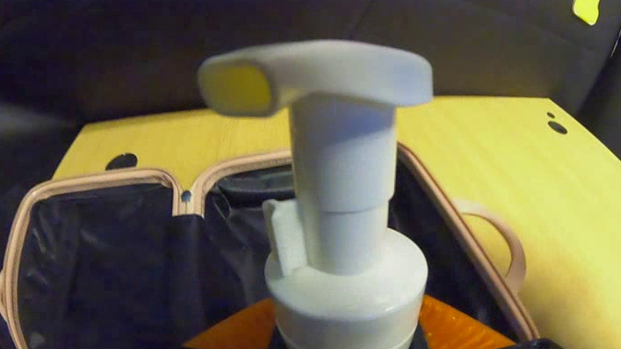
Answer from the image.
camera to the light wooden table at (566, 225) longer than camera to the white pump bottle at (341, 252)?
Yes.
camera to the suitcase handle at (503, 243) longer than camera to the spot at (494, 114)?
No.
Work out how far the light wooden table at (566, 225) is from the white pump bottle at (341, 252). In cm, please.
About 45.2 centimeters.
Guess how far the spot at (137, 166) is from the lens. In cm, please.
About 37.8 centimeters.
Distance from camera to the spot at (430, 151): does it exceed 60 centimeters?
No.
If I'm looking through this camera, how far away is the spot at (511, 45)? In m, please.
About 0.392 meters.
